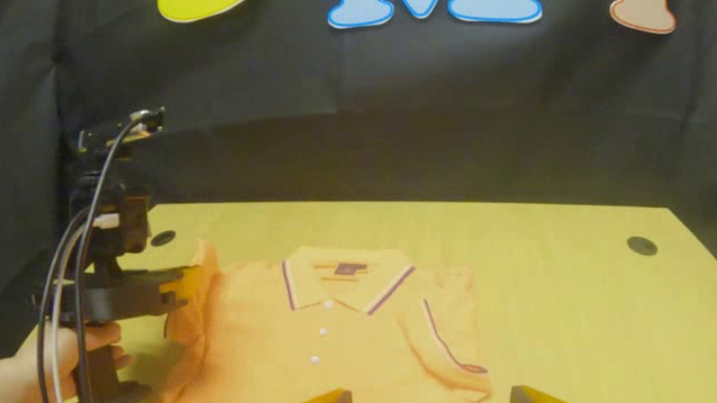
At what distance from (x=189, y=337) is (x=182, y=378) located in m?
0.057

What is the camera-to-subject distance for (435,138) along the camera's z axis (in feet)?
1.916

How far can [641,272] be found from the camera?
38.2 centimetres

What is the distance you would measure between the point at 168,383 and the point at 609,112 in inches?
30.55

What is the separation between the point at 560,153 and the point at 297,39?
50.8 cm

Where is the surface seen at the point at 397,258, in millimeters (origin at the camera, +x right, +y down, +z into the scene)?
(51, 86, 469)

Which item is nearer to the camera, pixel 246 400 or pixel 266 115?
pixel 246 400

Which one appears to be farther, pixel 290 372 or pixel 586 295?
pixel 586 295

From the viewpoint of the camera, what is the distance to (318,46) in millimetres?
566

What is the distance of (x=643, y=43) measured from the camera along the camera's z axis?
41.1cm

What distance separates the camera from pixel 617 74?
455 mm

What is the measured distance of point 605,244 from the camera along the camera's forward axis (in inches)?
17.92

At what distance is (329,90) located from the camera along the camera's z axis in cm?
58.8

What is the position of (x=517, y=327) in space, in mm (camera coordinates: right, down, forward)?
(171, 156, 343)

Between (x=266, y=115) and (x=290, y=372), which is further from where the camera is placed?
(x=266, y=115)

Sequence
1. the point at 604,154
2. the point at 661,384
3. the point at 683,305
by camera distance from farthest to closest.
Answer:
the point at 604,154
the point at 683,305
the point at 661,384

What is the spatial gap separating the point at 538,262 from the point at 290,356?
350 mm

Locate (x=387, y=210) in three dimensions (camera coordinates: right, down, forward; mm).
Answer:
(49, 17, 618)

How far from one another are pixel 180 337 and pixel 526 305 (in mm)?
412

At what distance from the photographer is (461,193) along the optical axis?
24.32 inches

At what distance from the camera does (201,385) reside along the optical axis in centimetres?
31.2

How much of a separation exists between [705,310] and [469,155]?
0.466 metres

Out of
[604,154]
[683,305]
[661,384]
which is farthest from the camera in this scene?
[604,154]
